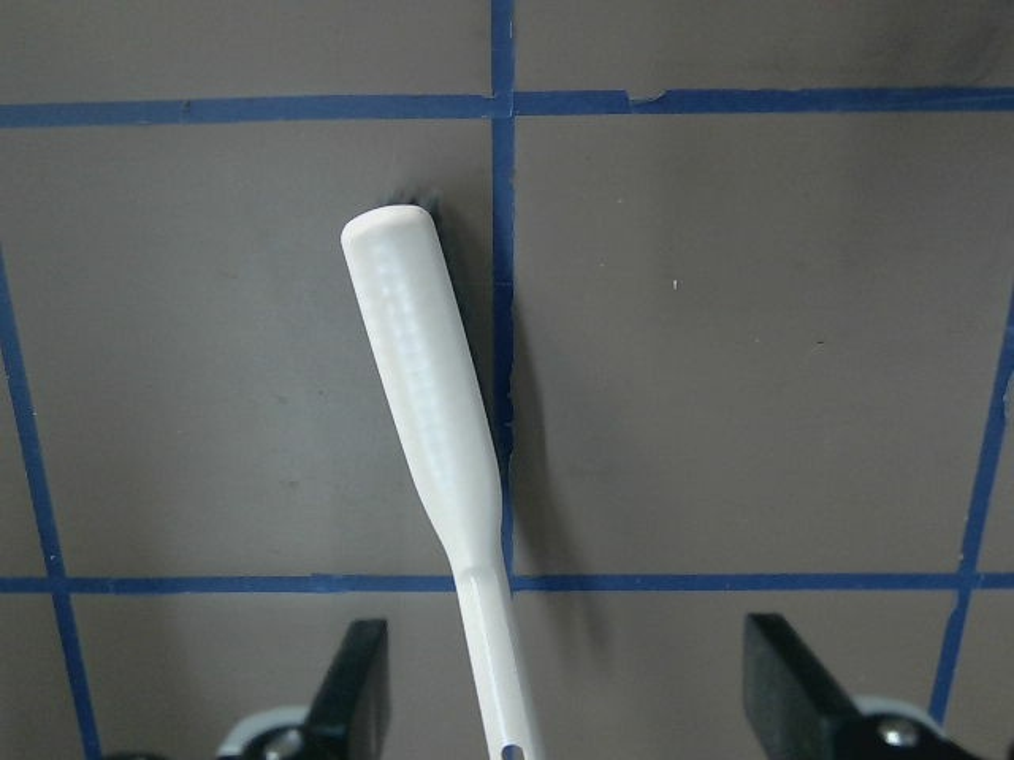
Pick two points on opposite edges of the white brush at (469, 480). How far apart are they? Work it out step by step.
True size ≈ 3.4 cm
Endpoints: (420, 495), (497, 473)
Apparent size = √((497 - 420)² + (495 - 473)²) = 80 px
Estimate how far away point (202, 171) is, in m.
0.329
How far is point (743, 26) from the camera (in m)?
0.312
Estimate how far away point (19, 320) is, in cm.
34.9
